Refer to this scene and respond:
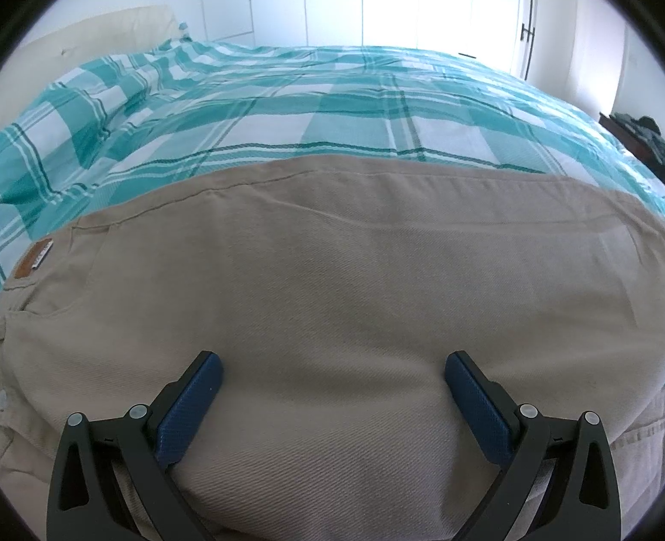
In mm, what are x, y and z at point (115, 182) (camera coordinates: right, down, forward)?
(-234, -98, 203)

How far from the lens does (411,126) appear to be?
21.9cm

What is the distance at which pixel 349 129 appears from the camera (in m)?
0.211

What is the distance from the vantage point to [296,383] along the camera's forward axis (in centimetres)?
9.2

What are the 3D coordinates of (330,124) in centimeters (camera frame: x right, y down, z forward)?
(-0.2, -13.6, 22.0)

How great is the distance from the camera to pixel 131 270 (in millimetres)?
126

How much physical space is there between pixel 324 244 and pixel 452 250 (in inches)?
2.63

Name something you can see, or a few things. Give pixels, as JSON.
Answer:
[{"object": "brown waistband label", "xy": [34, 264]}, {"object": "cream headboard", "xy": [99, 32]}]

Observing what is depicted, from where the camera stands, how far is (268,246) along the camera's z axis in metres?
0.127

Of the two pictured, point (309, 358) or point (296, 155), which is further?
point (296, 155)

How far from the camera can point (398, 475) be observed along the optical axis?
6.4cm

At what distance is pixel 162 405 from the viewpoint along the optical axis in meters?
0.063

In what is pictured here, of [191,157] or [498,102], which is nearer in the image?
[191,157]

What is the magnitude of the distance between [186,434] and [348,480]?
5.5cm

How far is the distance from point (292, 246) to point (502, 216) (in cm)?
13.0

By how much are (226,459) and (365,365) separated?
61 mm

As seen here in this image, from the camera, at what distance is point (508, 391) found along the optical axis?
83 millimetres

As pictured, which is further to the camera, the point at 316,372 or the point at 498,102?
the point at 498,102
